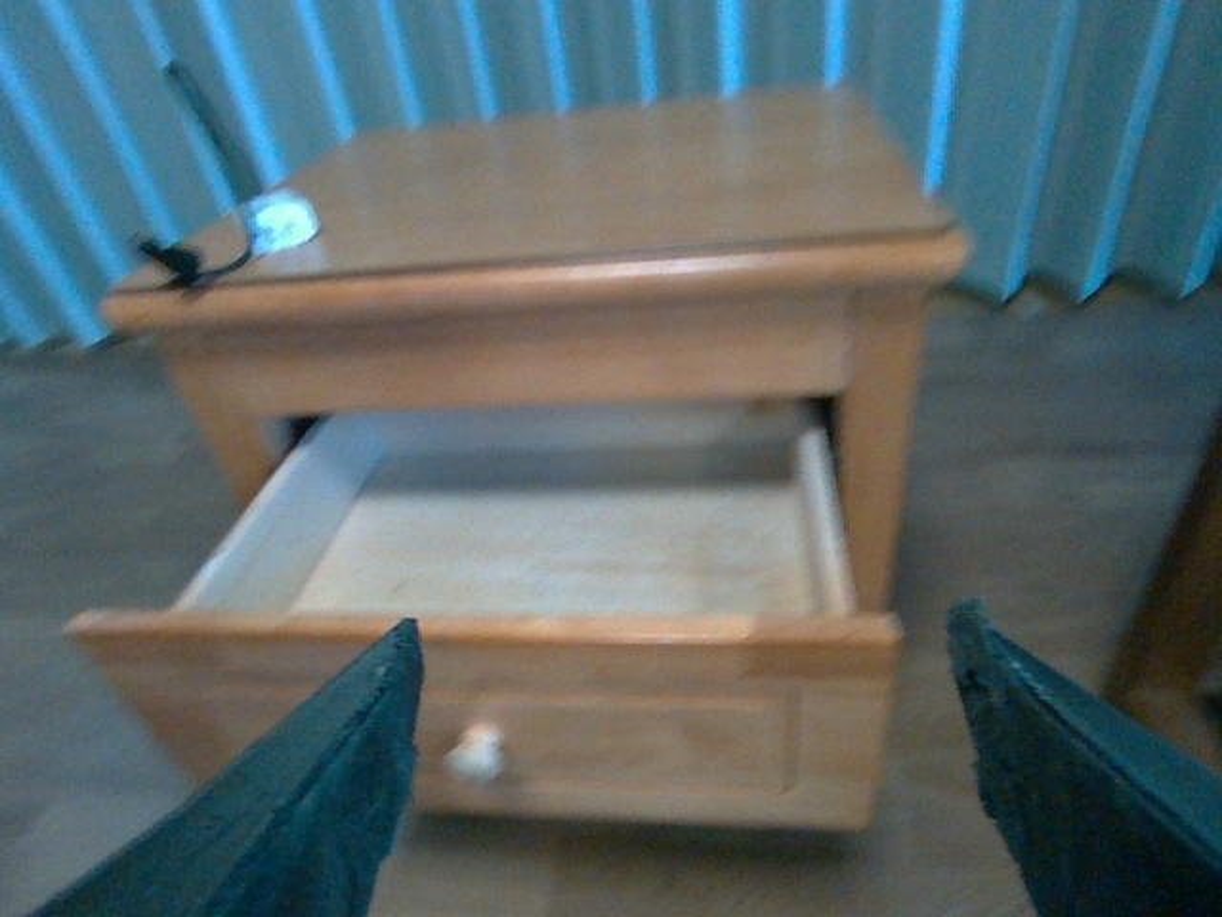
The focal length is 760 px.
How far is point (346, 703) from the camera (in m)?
0.08
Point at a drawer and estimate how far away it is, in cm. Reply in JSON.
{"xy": [652, 648], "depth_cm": 31.3}
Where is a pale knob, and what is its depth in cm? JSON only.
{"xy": [478, 759], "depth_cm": 34.8}
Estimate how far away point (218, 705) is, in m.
0.38
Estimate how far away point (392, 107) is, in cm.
125.3
